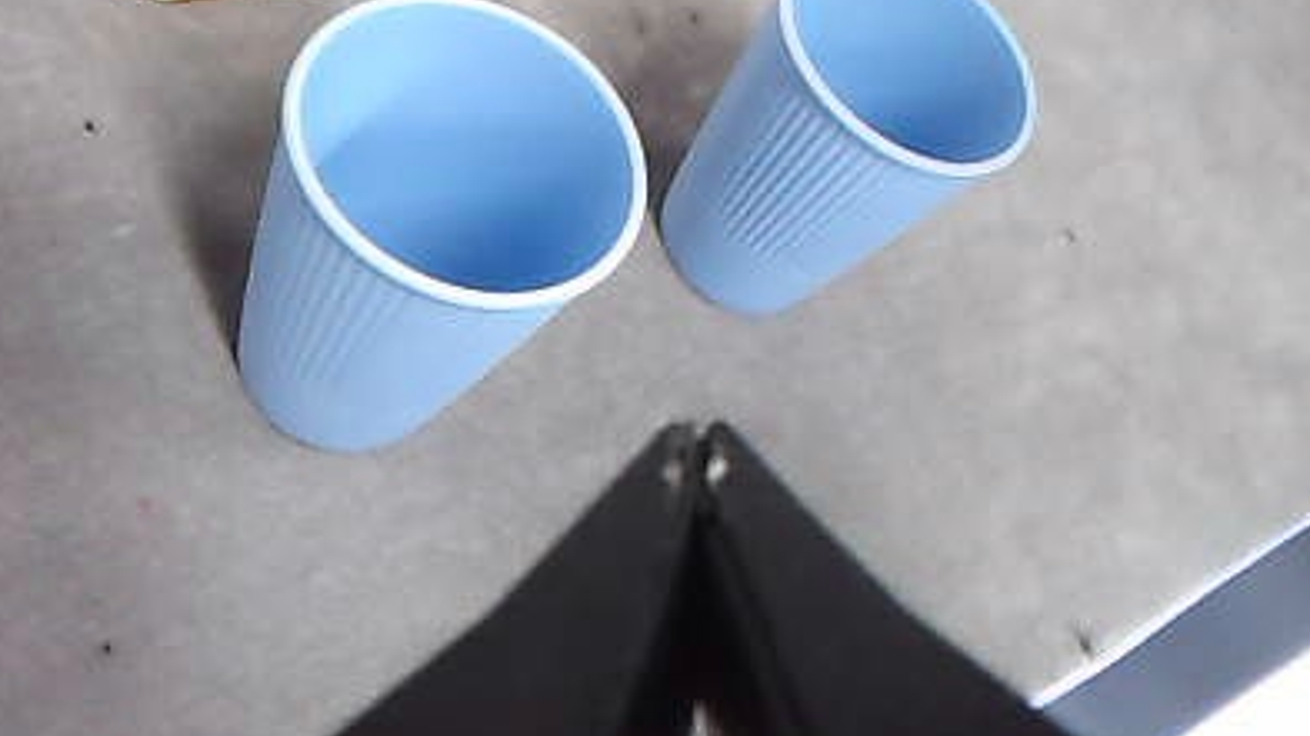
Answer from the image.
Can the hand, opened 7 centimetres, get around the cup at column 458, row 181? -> No
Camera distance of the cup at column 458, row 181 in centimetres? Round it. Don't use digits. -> Forty centimetres
